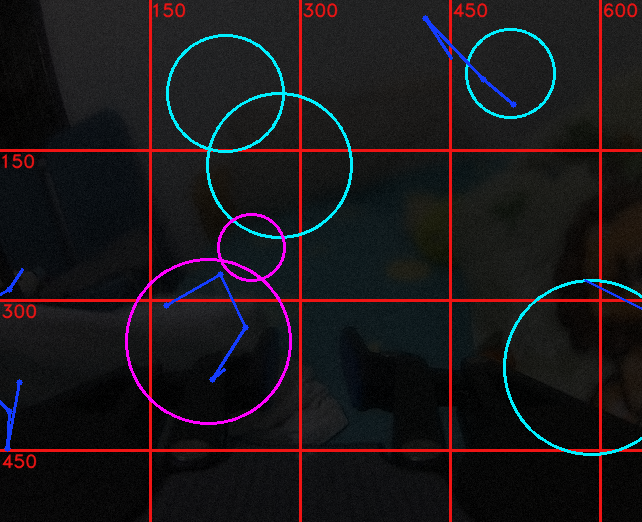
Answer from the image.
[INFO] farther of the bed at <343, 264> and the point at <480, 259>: bed at <343, 264>
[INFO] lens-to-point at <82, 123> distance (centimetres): 115
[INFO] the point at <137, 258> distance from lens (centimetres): 105
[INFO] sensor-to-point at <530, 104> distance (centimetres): 107
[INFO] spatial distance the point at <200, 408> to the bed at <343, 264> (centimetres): 61
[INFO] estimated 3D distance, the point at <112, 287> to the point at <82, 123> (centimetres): 66
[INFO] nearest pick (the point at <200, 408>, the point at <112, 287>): point at <200, 408>
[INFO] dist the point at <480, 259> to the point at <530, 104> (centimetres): 100
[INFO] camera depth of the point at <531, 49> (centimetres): 92
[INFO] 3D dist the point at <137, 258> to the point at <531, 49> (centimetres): 132
